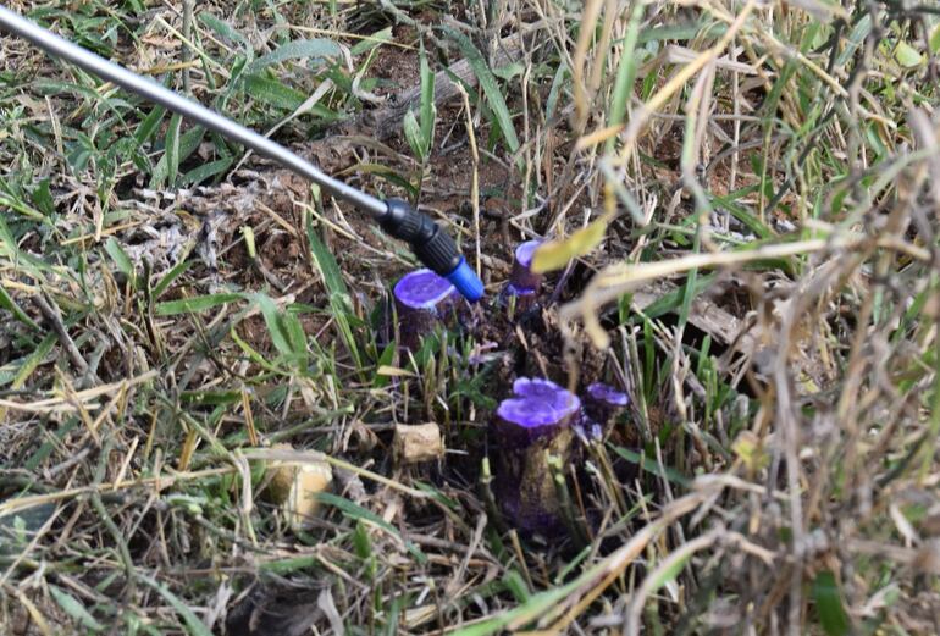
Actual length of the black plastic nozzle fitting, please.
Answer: 48mm
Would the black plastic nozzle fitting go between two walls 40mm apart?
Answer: Yes
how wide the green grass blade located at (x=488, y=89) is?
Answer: 10mm
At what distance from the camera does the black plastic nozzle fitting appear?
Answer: 890mm
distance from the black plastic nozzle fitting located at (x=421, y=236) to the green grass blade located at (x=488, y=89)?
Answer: 172mm
